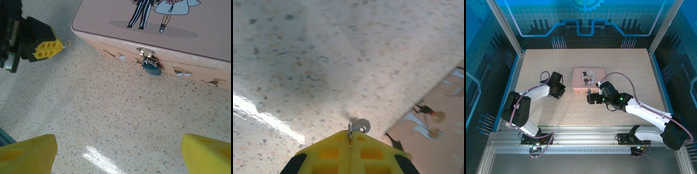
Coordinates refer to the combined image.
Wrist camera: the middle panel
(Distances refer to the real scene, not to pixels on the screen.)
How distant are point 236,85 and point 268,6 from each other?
0.160 ft

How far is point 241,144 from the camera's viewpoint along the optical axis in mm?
97

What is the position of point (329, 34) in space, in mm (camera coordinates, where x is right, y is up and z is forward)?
(-13, 34, 92)

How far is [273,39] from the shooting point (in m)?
0.080

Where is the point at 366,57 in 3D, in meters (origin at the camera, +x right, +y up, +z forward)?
(0.014, 0.023, 0.109)

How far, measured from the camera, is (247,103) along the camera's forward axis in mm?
88

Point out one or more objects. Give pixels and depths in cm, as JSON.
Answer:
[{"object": "key", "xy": [359, 127], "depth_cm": 13.4}]

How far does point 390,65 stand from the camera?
0.400 ft

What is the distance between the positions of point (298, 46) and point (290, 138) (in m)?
0.071

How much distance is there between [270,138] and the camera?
0.341ft

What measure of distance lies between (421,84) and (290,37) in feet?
0.433

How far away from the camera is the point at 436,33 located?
0.129 m

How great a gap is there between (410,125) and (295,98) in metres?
0.116

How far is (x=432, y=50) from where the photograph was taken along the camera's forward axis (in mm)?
135

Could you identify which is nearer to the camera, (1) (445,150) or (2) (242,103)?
(2) (242,103)

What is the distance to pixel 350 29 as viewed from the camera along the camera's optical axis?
0.096 meters

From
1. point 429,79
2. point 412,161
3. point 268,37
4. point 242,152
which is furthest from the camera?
point 429,79

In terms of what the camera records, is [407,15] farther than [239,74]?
Yes
